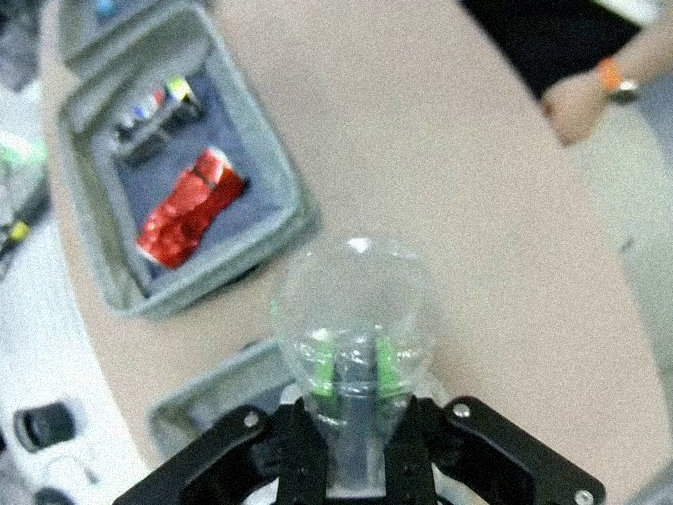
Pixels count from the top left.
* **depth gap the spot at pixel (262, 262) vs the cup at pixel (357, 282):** 11.1 inches
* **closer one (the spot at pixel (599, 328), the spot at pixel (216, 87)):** the spot at pixel (599, 328)
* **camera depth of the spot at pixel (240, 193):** 15.3 inches
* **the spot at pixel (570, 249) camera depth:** 14.0 inches
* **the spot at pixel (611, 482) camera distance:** 12.3 inches
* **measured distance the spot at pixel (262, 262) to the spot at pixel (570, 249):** 12.7 inches
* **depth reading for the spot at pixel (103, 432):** 21.0 inches
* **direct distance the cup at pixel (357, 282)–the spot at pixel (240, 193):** 12.4 inches
